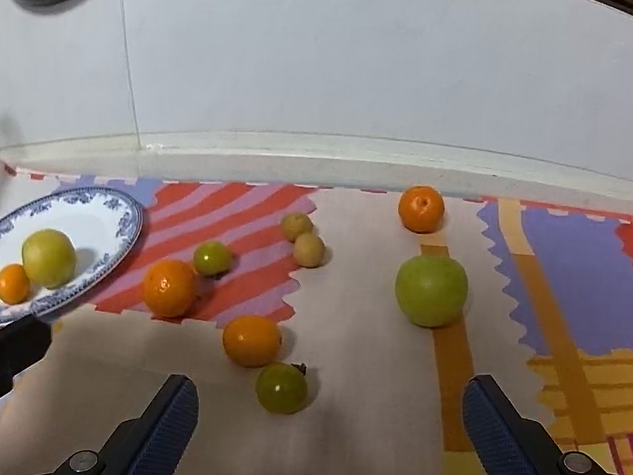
If the image were rotated 90 degrees clockwise, would the green apple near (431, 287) be below or above the orange near (250, 338)? Below.
Which would survive longer if the image were gradually cropped from the left: the yellow-green fruit near (50, 261) or the green tomato near (282, 388)? The green tomato.
Counting pixel columns from the left edge, does the green apple sit in a higher-numbered column than the green tomato near (282, 388)? Yes.
